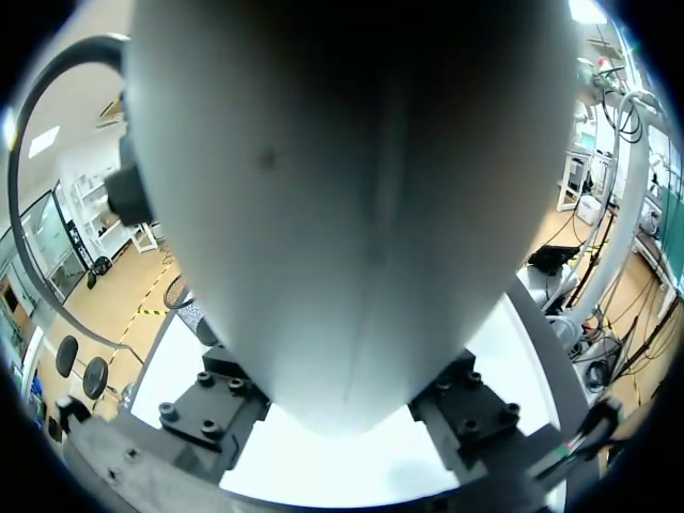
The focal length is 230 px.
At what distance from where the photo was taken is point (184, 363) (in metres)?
0.256

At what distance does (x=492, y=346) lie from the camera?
0.217m

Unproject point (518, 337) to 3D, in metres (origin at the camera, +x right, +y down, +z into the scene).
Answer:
(0.234, 0.116, 0.212)

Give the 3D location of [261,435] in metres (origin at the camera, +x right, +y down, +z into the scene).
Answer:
(-0.087, 0.204, 0.173)

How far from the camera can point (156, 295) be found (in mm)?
1647

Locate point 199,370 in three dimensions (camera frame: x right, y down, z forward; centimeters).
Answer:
(-20.7, 17.7, 24.7)

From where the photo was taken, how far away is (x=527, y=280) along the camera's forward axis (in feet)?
0.983

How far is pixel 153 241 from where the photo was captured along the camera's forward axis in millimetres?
2540

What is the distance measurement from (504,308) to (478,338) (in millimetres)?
71

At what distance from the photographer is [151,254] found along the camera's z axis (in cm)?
245.7

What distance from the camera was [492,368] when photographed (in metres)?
0.193

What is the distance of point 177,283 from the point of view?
0.925ft

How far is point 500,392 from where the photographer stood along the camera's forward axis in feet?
0.535

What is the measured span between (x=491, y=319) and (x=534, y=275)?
0.177m
